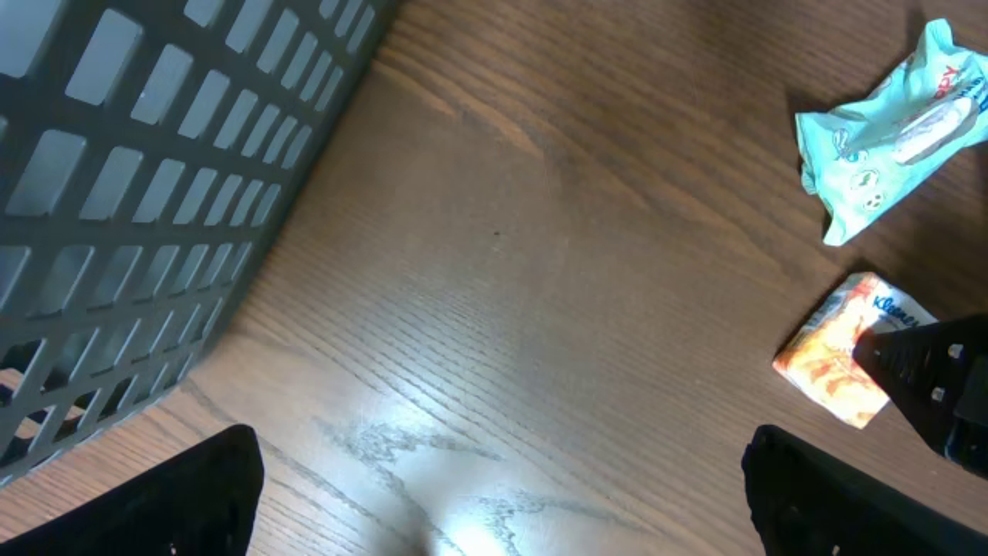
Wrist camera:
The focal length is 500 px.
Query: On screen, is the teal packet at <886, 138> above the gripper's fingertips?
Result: Yes.
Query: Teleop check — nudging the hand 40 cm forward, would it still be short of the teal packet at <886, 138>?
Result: No
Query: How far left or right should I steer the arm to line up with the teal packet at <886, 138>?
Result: My estimate is 8.2 in to the right.
